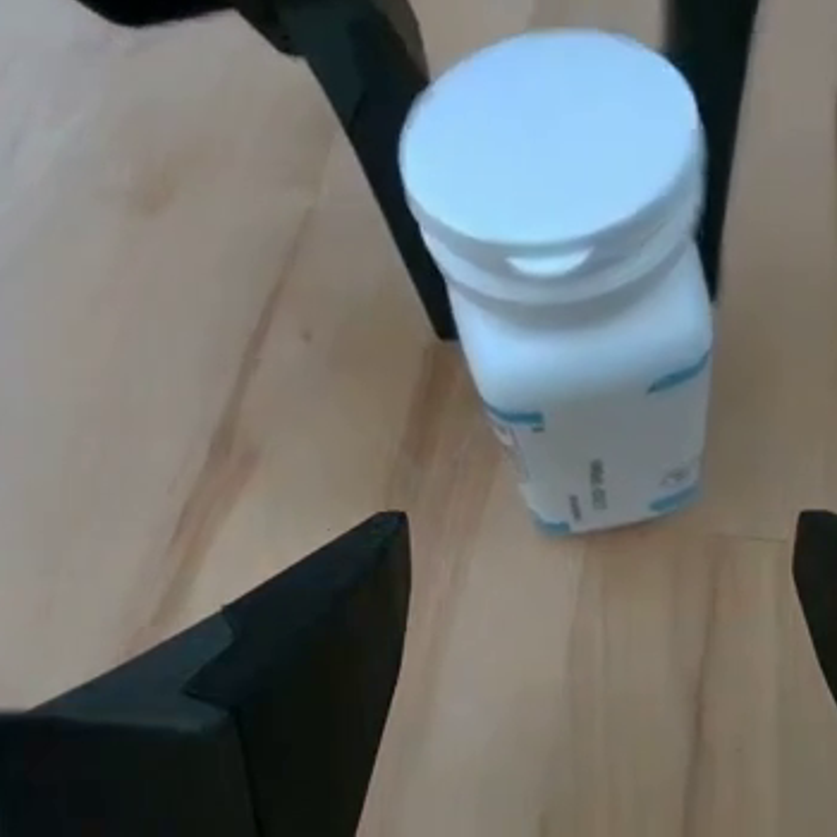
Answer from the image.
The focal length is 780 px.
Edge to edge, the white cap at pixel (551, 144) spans 1.5 inches.
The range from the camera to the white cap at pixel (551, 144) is 3.8 inches.
